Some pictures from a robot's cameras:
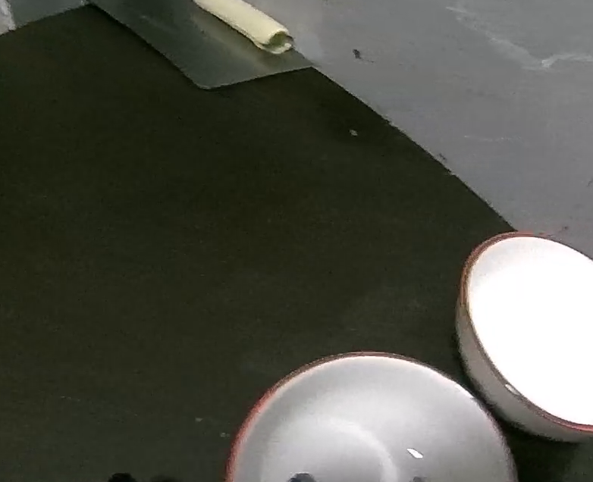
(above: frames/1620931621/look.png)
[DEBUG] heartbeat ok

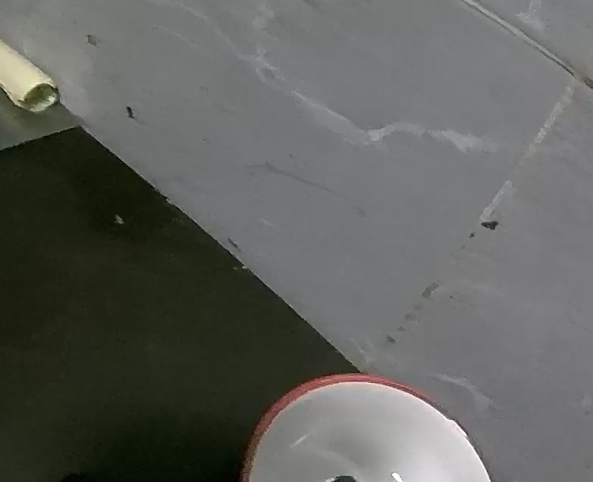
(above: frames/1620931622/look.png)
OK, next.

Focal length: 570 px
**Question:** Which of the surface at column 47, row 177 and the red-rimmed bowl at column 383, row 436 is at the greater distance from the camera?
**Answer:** surface at column 47, row 177

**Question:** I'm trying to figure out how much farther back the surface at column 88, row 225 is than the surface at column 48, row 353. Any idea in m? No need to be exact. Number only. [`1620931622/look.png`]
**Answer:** 0.06

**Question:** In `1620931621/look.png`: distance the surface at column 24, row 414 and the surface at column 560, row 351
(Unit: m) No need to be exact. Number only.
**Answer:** 0.21

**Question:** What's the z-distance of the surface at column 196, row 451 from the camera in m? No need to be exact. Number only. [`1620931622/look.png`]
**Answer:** 0.20

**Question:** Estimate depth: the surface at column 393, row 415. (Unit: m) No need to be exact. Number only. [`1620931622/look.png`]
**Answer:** 0.18

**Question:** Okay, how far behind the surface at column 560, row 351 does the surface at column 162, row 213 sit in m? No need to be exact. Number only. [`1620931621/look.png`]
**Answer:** 0.06

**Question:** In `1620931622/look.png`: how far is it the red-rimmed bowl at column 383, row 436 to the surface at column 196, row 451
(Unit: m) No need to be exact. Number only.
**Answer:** 0.07

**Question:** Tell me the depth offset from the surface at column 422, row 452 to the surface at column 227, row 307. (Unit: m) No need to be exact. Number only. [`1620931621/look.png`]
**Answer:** 0.05

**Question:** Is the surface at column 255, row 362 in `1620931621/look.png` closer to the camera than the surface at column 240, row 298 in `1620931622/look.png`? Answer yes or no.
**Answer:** yes

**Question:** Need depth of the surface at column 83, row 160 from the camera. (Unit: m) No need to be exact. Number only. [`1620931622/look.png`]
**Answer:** 0.30

